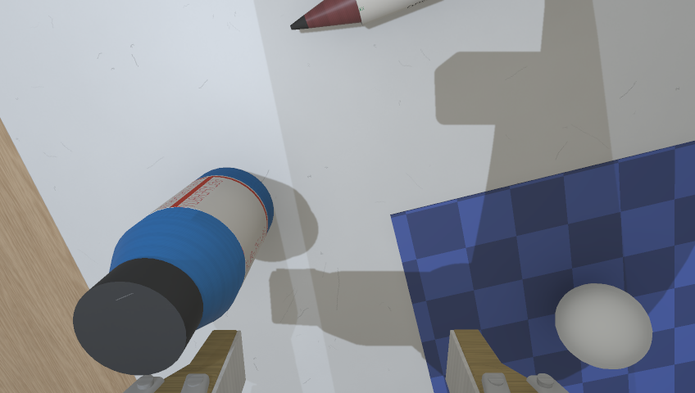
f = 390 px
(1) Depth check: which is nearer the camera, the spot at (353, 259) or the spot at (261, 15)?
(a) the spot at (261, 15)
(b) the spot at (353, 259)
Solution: (a)
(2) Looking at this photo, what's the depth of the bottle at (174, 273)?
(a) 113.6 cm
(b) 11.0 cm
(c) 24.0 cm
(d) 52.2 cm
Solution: (b)
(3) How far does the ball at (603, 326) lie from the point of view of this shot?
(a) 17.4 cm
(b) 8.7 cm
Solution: (a)
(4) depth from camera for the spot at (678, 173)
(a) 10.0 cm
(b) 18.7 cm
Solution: (b)
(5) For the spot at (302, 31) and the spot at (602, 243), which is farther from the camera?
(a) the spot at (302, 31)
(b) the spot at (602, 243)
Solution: (b)
